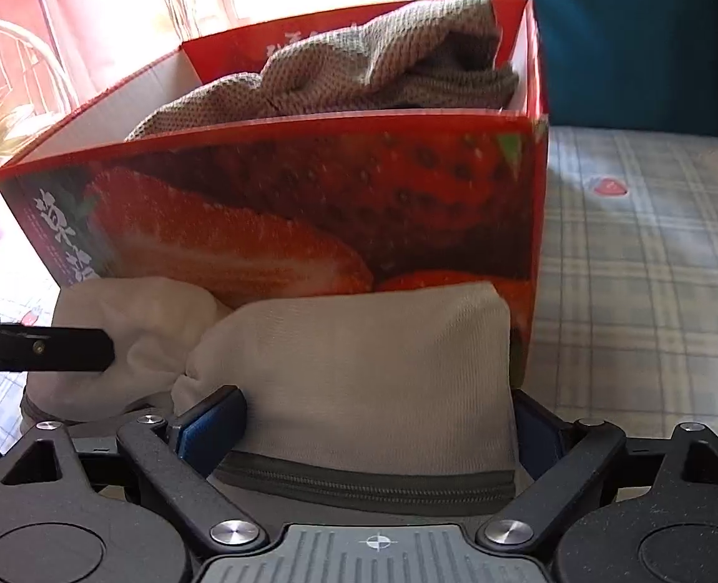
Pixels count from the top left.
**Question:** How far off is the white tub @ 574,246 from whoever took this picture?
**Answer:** not in view

**Question:** Report the depth difference of the spot at 650,347 with respect to the spot at 430,142.
**Answer:** 2.7 inches

**Question:** Give the pixel coordinates of the strawberry box.
**Answer:** 295,200

**Question:** Where in the image do you see a grey knitted cloth, and how far from the camera (in inches)?
**Answer:** 364,63, 8.3 inches

**Question:** What's the straight distance from the spot at 439,25 over to the spot at 157,216?
**Answer:** 5.7 inches

